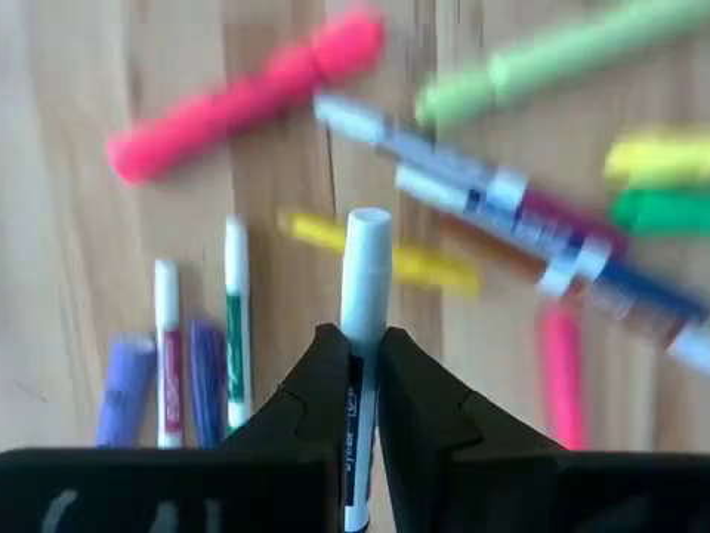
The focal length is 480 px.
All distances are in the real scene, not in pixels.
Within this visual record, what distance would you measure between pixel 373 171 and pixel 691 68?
12.9 cm

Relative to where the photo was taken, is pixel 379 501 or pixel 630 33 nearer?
pixel 630 33

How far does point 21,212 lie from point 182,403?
0.377ft

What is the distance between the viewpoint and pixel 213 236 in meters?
0.208

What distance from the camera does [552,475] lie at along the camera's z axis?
0.128ft

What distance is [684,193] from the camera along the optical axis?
7.46 inches

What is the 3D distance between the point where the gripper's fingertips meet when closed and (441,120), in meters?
0.117

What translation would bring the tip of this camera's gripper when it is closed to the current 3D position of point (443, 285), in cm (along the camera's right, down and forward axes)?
(3.3, -1.2, 9.3)

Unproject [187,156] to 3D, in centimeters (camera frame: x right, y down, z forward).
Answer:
(-7.1, -4.7, 19.8)

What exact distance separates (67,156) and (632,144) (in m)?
0.235

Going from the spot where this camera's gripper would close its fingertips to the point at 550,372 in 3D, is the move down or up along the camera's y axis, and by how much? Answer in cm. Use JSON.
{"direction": "down", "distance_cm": 2.5}

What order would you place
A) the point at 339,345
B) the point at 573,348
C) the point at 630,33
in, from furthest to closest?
1. the point at 573,348
2. the point at 630,33
3. the point at 339,345

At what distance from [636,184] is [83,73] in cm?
23.3

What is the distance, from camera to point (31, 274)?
213 millimetres

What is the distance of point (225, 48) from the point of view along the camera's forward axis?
0.652 feet

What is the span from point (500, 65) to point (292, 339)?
0.457 feet

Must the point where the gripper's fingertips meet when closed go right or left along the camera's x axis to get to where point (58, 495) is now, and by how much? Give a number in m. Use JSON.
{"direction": "left", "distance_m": 0.025}

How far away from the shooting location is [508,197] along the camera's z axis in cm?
19.4

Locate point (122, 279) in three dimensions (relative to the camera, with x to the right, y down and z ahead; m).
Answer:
(-0.107, 0.006, 0.212)

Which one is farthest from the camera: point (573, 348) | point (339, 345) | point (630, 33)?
point (573, 348)

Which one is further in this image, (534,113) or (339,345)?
(534,113)

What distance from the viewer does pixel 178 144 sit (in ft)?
0.627

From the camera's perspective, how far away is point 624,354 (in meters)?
0.209

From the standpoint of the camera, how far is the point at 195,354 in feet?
0.683

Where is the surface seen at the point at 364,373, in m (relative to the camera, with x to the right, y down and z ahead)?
(0.002, 0.021, 0.096)

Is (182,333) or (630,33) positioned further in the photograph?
(182,333)

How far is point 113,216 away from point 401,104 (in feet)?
0.445
